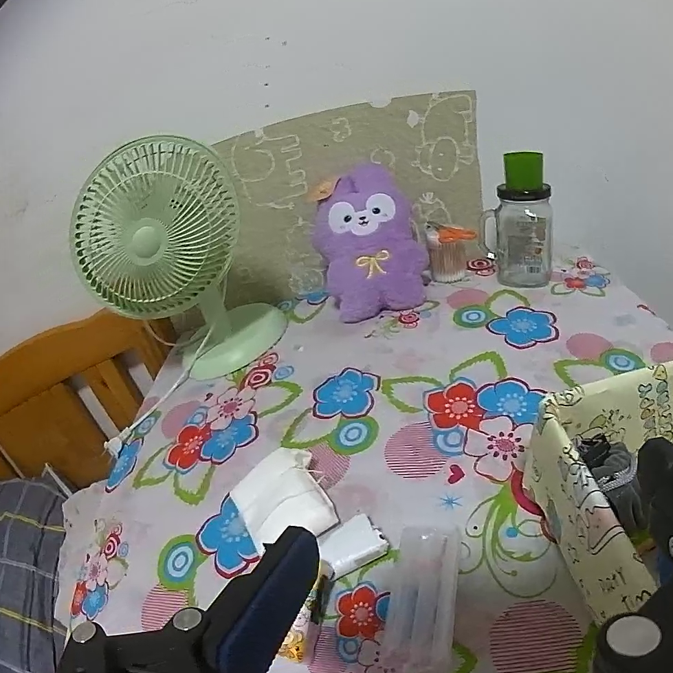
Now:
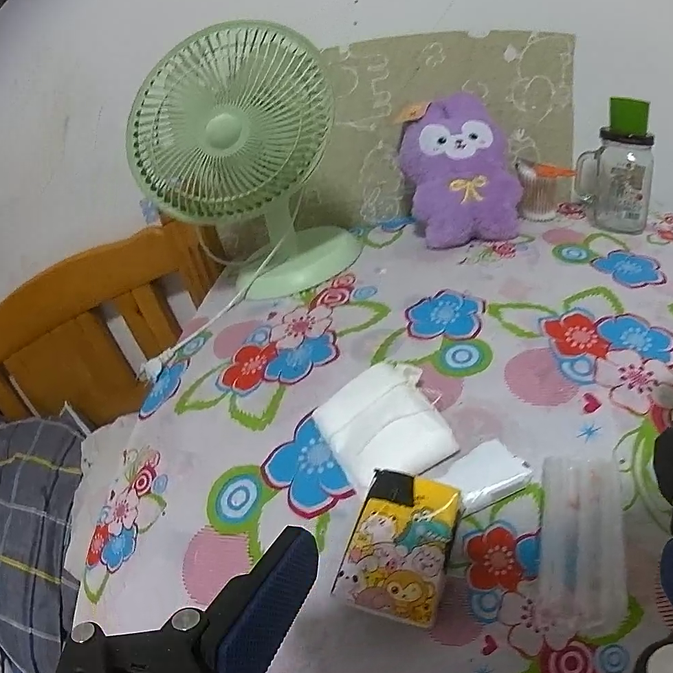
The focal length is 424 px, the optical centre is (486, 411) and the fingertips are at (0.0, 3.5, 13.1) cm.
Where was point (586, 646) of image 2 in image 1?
out of view
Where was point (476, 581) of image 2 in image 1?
[342, 630]
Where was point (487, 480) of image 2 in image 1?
[352, 549]
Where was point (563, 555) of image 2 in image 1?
[405, 611]
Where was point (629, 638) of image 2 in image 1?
out of view
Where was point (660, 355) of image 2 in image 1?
[532, 419]
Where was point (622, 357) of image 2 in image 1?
[494, 424]
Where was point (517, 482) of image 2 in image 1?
[374, 551]
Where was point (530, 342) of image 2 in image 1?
[412, 417]
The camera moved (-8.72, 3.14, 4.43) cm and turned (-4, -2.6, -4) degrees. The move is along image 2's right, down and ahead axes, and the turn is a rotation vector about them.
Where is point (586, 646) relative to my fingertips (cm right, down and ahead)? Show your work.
In image 1: out of view, so can't triangulate
Depth ≈ 18.2 cm
Right of the camera ≈ 4.9 cm
Down from the camera ≈ 11.6 cm
From the fingertips = (right, down, depth) - fingertips = (4.9, 11.6, 18.2) - (0.0, 3.5, 13.1) = (4.9, 8.1, 5.1) cm
If I closed now, would that point be between the fingertips? no
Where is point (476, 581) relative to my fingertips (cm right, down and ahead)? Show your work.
In image 1: (342, 630)
Lens distortion: too large to triangulate
Depth ≈ 21.2 cm
Right of the camera ≈ -0.6 cm
Down from the camera ≈ 9.0 cm
From the fingertips = (right, down, depth) - fingertips = (-0.6, 9.0, 21.2) - (0.0, 3.5, 13.1) = (-0.6, 5.5, 8.1) cm
If I closed now, would that point be between the fingertips? no
